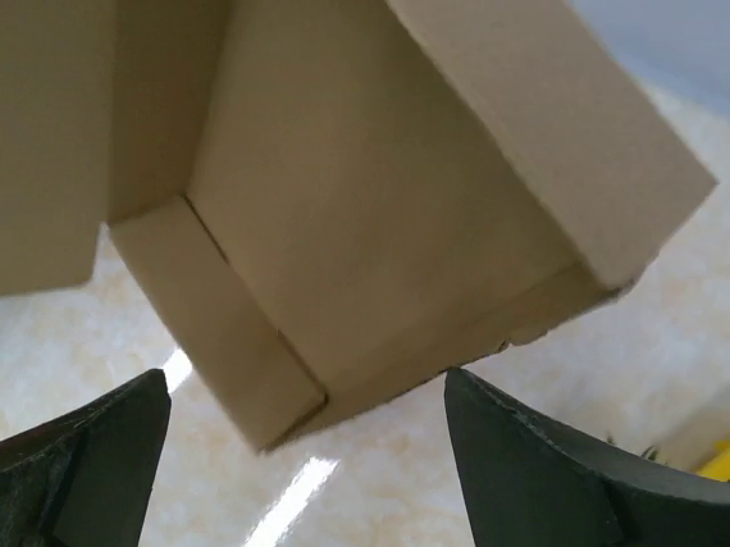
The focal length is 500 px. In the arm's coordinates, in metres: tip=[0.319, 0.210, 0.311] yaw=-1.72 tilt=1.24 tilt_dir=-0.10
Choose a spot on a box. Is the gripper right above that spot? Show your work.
Box: at (355, 197)
Spot straight below the gripper: (360, 458)
Offset right in the image ≈ 0.013 m
Offset up in the image ≈ 0.108 m
Image right, in the arm's axes = (cos(yaw), sin(yaw)) = (cos(-1.72), sin(-1.72)) = (-0.149, -0.989)
Image up, in the arm's axes = (-sin(yaw), cos(yaw)) = (0.989, -0.149)
Move = offset right × image right + offset up × image up = 0.013 × (-0.149, -0.989) + 0.108 × (0.989, -0.149) = (0.105, -0.029) m
Target = tip + move = (0.319, 0.210) + (0.105, -0.029) = (0.424, 0.181) m
Length of the move = √(0.105² + (-0.029)²) = 0.109 m
Lined up (within 0.02 m)? 0.109 ≥ 0.02, so no
